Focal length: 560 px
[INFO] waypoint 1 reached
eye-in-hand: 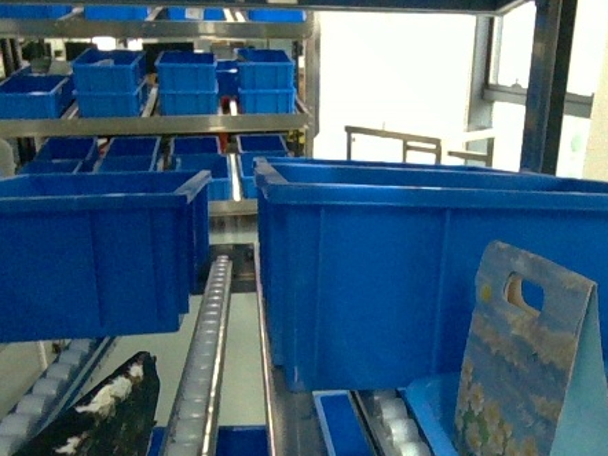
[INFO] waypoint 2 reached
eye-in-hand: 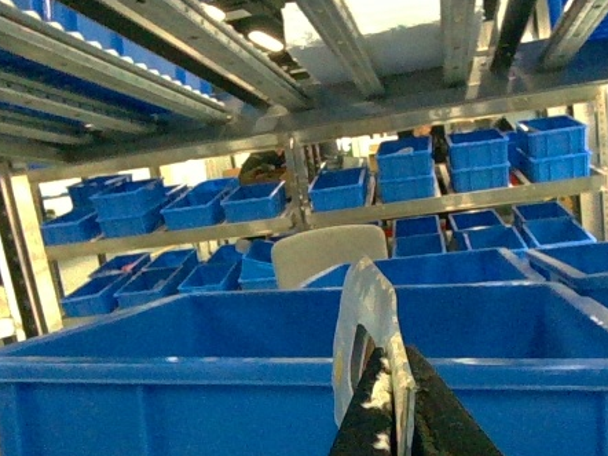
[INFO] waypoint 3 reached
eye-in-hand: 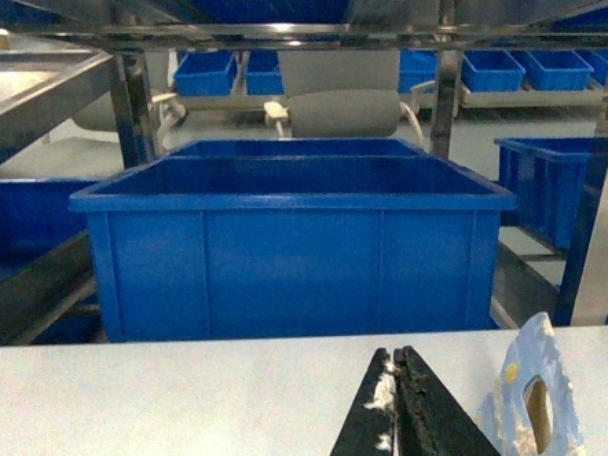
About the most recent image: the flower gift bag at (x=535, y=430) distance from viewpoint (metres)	0.29
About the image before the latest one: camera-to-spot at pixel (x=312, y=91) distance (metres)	1.02
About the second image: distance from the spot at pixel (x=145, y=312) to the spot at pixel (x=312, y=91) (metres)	0.55
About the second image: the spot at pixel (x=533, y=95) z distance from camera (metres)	0.94
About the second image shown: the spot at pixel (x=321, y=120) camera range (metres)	1.05
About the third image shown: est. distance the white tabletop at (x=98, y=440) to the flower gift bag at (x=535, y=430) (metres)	0.34
